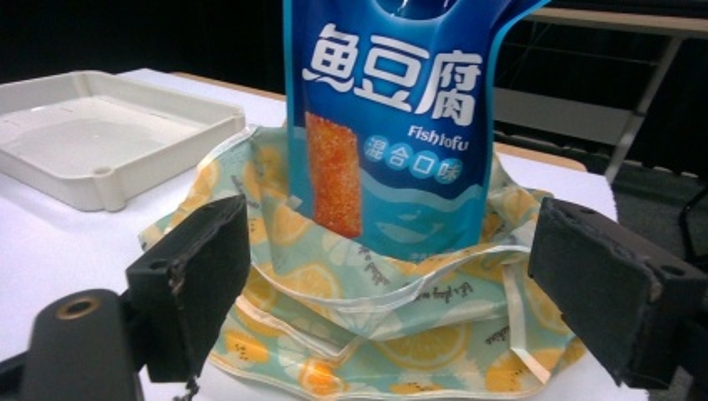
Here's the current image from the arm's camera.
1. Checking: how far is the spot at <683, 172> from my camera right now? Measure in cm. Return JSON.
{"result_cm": 185.5}
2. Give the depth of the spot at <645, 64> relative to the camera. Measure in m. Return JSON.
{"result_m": 1.498}
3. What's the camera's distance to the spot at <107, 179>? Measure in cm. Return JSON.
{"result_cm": 29.7}
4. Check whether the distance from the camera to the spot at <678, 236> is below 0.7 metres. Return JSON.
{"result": false}
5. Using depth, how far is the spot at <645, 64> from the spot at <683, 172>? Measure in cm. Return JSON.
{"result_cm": 73.8}
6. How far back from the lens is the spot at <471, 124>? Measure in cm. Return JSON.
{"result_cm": 18.4}
